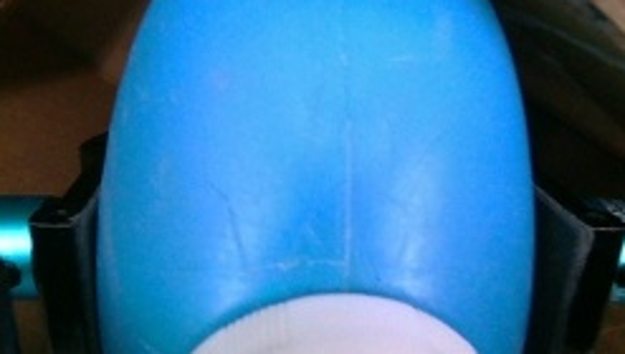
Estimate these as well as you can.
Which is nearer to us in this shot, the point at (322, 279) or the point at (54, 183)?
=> point at (322, 279)
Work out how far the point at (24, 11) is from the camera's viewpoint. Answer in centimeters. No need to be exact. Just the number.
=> 19
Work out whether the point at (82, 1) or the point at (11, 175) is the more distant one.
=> point at (82, 1)
